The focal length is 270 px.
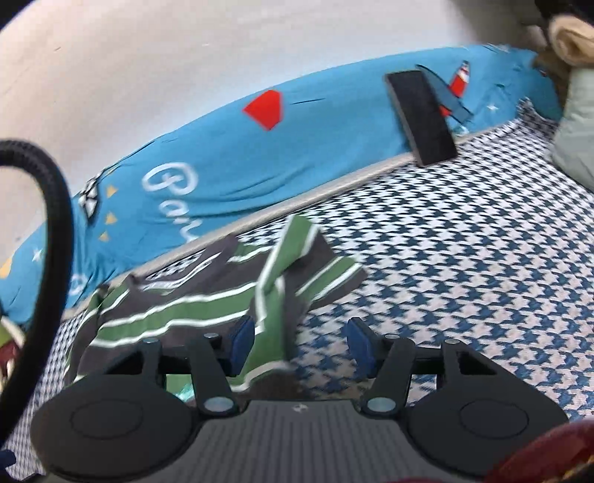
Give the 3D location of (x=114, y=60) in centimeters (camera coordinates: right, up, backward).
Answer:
(-33.0, 35.0, -31.8)

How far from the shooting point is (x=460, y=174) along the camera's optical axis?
13.04 inches

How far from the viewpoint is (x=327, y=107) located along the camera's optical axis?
372mm

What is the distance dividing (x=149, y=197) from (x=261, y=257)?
0.22 m

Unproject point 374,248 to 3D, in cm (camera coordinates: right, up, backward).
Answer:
(8.3, 0.8, -29.4)

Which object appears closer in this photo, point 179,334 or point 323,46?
point 179,334

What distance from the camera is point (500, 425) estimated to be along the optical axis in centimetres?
4.0

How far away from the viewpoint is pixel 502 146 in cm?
35.1

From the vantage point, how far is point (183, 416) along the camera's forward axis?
0.161ft

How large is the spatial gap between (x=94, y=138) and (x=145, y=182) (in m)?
0.19

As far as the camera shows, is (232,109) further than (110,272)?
No

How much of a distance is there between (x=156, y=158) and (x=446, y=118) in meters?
0.46

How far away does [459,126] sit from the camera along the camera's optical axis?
0.39 m

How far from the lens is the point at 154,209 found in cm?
39.3

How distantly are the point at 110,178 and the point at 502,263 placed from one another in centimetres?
55.6

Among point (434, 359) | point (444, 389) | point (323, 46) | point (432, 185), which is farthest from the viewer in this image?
point (323, 46)

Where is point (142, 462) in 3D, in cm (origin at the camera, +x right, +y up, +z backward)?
(-2.9, -3.8, -3.4)

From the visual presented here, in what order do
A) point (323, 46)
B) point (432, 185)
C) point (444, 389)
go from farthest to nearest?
point (323, 46)
point (432, 185)
point (444, 389)

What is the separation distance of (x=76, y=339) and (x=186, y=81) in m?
0.45

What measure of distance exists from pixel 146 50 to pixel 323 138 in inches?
14.20

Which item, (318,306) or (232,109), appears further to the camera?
(232,109)

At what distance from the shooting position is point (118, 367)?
68 mm

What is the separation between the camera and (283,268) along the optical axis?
248 mm
